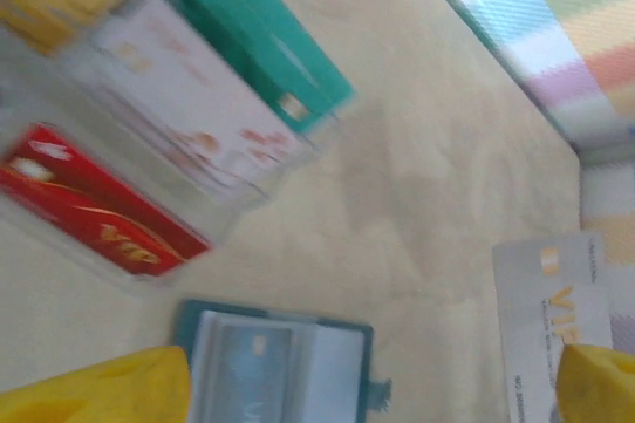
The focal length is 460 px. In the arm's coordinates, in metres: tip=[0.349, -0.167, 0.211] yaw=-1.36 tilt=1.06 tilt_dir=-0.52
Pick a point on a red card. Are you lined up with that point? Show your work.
Red card: pixel (48, 175)
Spot straight below the gripper: (57, 340)
Offset right in the image: about -0.023 m
Offset up in the image: about 0.068 m
Image right, in the arm's axes = (cos(yaw), sin(yaw)) = (cos(-1.36), sin(-1.36)) = (0.209, -0.978)
Image up, in the arm's axes = (-sin(yaw), cos(yaw)) = (0.978, 0.209)
Move = offset right * image right + offset up * image up = -0.023 * (0.209, -0.978) + 0.068 * (0.978, 0.209) = (0.062, 0.037) m
New position = tip + move = (0.349, -0.167) + (0.062, 0.037) = (0.411, -0.130) m
Distance to move = sqrt(0.062^2 + 0.037^2) = 0.072 m
Lined up (within 0.02 m)? 0.072 >= 0.02, so no
